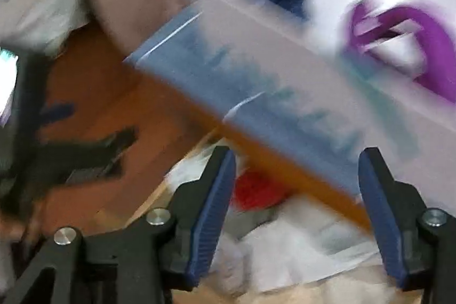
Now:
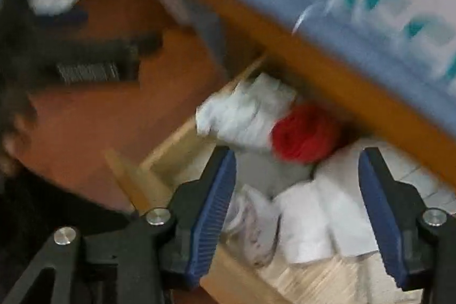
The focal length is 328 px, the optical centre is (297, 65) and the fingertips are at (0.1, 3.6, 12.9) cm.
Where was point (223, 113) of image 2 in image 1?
[191, 172]
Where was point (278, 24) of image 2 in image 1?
[213, 114]
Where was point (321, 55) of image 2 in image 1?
[249, 140]
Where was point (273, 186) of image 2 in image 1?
[240, 229]
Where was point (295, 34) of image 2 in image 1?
[226, 124]
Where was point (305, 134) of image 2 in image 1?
[260, 186]
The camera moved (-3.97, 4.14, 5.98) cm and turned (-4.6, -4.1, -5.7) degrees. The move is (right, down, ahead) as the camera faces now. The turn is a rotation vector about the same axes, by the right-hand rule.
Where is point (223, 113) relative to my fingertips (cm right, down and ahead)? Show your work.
Match in image 1: (191, 172)
Lens distortion: too large to triangulate
Depth by eye ≈ 34.5 cm
Right of the camera ≈ -8.0 cm
Down from the camera ≈ 5.2 cm
Offset = (right, down, depth) - fingertips = (-8.0, 5.2, 34.5) - (0.1, 3.6, 12.9) = (-8.1, 1.6, 21.6) cm
Between the fingers? no
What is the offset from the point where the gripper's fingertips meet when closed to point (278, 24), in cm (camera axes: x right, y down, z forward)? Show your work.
Match in image 1: (213, 114)
Lens distortion: small
With the camera's turn undone = (213, 114) rotated by (4.6, 4.1, 5.7) degrees = (235, 80)
Parallax in y = 80 - 24 = 56 px
Pixels from centre = 80 - 65 = 15 px
Depth = (focal length × move down - pixels from centre × move ahead) / parallax = (328 × 4.14 - 15 × 5.98) / 56 = (1357.92 - 89.7) / 56 = 1268.22 / 56 = 22.6 cm
Right of the camera = (x - centre x) × depth / focal length = (278 - 297) × 22.6 / 328 = -1.3 cm
Down from the camera = (y - centre y) × depth / focal length = (24 - 65) × 22.6 / 328 = -2.8 cm
Offset = (right, down, depth) - fingertips = (-1.3, -2.8, 22.6) - (0.1, 3.6, 12.9) = (-1.4, -6.4, 9.7) cm
Between the fingers? no
